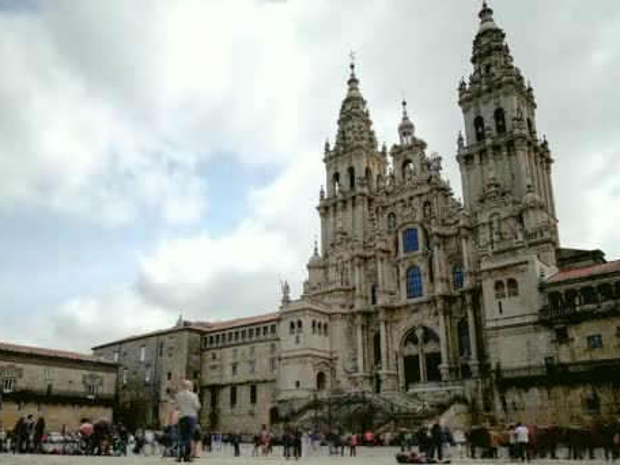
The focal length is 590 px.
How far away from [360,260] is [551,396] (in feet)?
76.2

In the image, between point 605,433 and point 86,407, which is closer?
point 605,433

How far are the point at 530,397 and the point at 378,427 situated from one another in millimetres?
10111

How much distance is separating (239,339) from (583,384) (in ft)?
109

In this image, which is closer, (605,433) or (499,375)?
(605,433)

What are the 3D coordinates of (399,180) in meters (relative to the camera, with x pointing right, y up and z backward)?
(8.76, 5.17, -58.46)

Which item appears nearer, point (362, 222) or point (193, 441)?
point (193, 441)

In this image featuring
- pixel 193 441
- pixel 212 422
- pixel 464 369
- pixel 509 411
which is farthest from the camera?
pixel 212 422

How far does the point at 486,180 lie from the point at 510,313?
14168 mm

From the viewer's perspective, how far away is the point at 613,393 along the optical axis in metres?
36.0

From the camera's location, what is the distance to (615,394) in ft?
118

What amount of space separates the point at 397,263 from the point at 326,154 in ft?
54.7

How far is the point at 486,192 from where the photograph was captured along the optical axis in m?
51.1

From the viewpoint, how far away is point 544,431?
2689 cm

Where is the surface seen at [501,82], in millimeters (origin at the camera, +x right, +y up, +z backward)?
(17218, 13580, -54036)

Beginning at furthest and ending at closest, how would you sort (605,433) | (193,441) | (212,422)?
(212,422) > (605,433) > (193,441)

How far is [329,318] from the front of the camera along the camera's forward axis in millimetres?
56612

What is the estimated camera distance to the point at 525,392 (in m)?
39.6

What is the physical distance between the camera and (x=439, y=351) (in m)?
50.9

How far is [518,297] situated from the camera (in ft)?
140

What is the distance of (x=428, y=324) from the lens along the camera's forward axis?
5185 centimetres

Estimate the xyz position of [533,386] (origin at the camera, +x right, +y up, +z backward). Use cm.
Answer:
(1463, -1013, -3933)

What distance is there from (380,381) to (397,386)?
1802 millimetres
